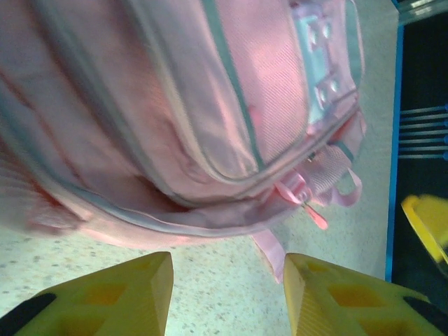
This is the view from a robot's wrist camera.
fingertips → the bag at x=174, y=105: 10 centimeters
